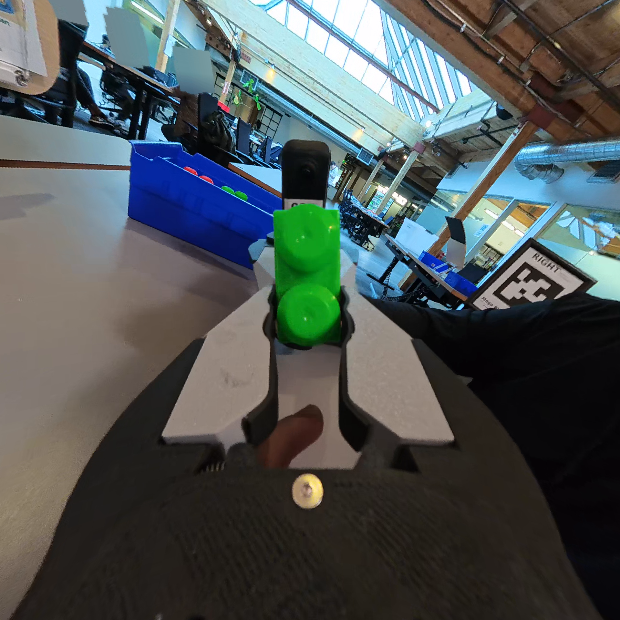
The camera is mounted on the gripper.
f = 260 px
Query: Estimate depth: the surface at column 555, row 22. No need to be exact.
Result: 109 inches
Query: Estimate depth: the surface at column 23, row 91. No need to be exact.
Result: 11 inches
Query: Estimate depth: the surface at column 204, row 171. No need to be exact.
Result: 21 inches
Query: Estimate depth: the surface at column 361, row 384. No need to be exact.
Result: 3 inches
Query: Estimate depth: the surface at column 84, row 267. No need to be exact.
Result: 10 inches
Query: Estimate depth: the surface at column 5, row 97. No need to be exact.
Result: 83 inches
